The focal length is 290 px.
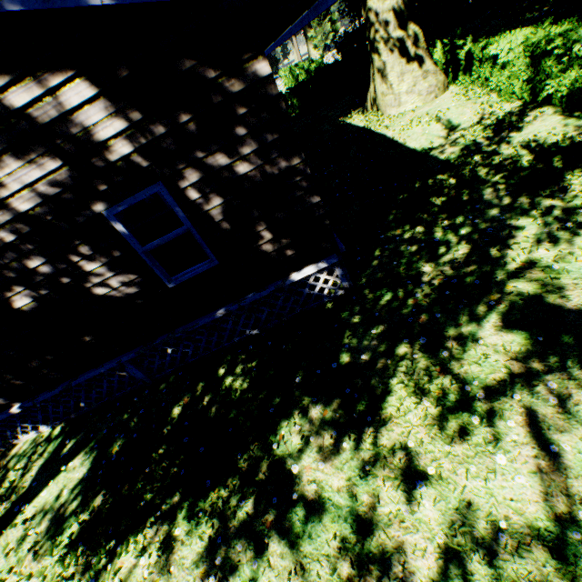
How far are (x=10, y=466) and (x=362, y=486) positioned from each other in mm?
8054

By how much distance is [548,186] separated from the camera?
6051 millimetres

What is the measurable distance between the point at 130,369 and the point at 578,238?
8.81 metres

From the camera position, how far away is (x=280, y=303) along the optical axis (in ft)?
20.0

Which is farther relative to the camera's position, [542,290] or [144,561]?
[542,290]

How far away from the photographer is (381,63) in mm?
11484

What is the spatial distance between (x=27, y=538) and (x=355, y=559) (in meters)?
5.75

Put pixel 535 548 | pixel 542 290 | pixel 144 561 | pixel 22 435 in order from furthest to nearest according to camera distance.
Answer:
1. pixel 22 435
2. pixel 542 290
3. pixel 144 561
4. pixel 535 548

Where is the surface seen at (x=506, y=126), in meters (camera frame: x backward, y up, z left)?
(-8.42, 4.75, -6.25)

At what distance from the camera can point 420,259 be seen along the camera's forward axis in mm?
6043

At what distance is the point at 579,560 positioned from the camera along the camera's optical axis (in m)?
2.54

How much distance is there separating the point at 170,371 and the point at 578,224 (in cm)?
848

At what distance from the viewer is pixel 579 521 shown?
269cm

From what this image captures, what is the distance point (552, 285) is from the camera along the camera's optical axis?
445cm

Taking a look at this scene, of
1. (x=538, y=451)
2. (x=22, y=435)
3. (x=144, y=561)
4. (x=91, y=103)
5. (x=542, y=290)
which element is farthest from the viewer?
(x=22, y=435)

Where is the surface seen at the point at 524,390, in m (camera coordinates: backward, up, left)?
(-3.62, -1.24, -2.90)

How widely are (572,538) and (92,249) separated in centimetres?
678

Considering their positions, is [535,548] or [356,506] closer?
[535,548]

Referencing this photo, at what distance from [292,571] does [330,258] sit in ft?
14.5

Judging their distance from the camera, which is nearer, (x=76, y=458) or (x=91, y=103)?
(x=91, y=103)

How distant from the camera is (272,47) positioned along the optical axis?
855 centimetres

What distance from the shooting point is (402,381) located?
14.0ft

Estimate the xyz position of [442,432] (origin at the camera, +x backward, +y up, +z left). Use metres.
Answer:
(-3.65, -1.77, -1.90)
